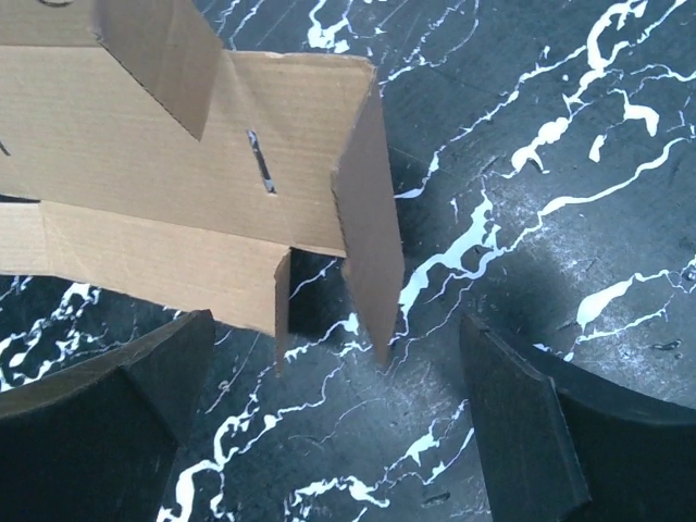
The paper box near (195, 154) is located 97 millimeters from the end effector's fingertips.
